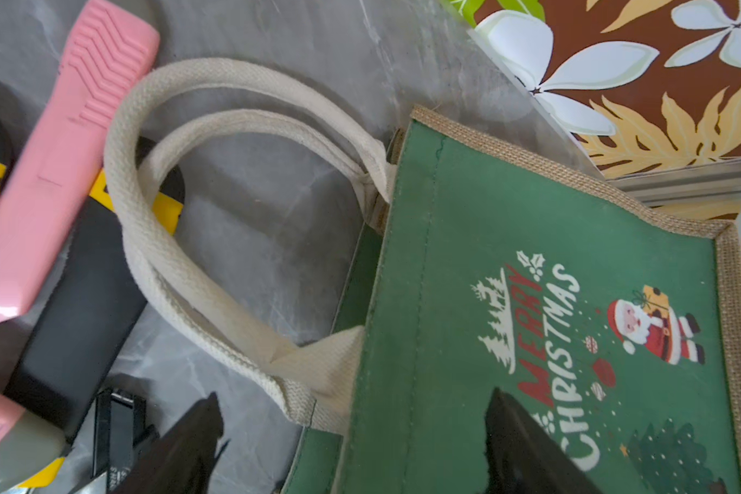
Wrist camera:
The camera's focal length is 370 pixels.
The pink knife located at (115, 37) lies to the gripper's left.
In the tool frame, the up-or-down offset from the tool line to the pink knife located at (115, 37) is 79 mm up.
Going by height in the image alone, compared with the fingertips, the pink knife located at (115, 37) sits higher.
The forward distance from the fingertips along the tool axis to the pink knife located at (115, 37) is 128 mm.
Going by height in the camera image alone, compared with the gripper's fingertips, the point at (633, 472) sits lower.
